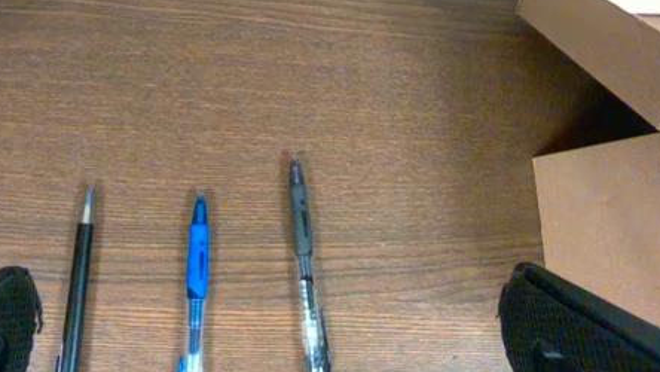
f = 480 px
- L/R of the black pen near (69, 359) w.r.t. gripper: left
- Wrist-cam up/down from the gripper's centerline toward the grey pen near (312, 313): down
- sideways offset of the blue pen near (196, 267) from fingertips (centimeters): 4.5 left
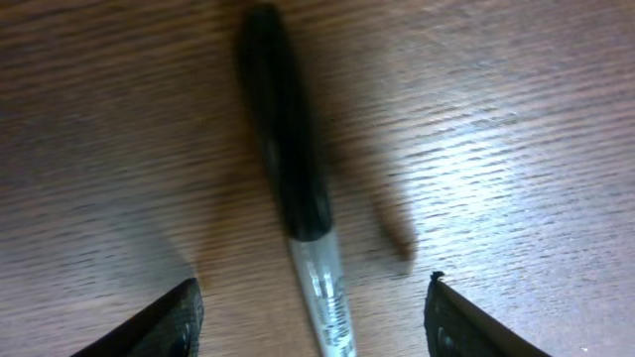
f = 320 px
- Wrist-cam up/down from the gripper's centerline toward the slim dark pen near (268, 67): up
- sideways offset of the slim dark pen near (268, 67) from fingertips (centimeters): 1.0 left
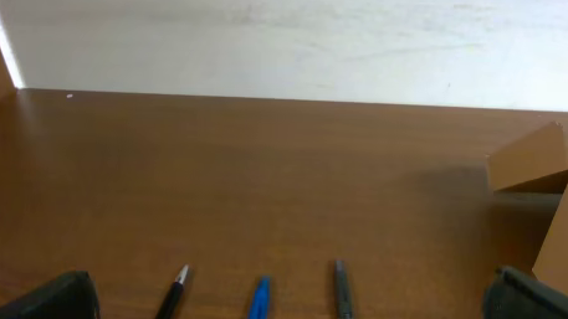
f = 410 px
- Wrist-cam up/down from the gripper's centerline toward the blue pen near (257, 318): down
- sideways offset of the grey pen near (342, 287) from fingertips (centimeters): 3.5 right
